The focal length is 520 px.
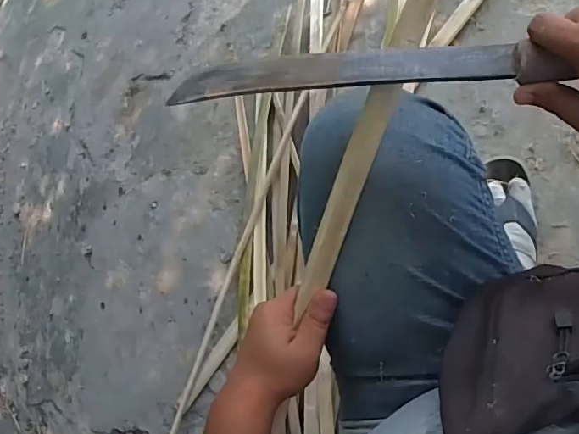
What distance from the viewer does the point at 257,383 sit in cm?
41.4

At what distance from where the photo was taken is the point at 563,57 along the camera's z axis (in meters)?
0.286

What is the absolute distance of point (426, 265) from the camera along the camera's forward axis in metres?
0.400

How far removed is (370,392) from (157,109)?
79.7 centimetres

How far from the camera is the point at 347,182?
0.402 m

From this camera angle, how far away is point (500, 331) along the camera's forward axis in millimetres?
318

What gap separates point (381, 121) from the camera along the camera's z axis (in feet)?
1.270

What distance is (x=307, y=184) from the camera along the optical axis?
44.9cm

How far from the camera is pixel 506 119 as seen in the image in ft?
2.459

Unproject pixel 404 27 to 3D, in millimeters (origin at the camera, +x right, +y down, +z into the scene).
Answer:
(79, -137, 356)

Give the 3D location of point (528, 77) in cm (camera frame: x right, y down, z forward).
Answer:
(15.5, -9.2, 30.9)

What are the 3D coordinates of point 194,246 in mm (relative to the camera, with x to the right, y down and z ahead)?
(-178, 55, 959)

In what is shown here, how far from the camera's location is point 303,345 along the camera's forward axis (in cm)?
42.5

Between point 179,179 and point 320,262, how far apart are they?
627 mm
